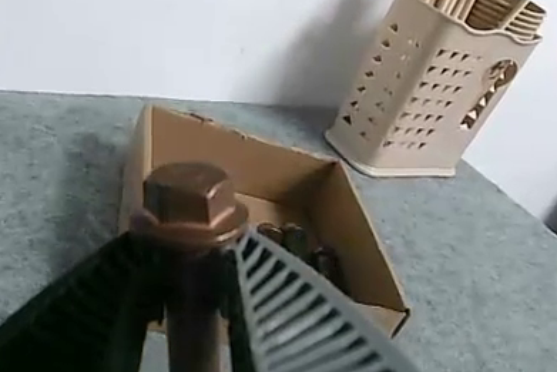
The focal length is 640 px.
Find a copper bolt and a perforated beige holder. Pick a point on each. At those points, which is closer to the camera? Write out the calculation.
Copper bolt: pixel (190, 322), depth: about 12.0 cm
Perforated beige holder: pixel (442, 86), depth: about 55.9 cm
Depths: 12.0 < 55.9
Closer to the camera: copper bolt
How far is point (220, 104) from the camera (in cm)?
59.9
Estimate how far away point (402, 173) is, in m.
0.609
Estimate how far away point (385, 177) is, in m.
0.598
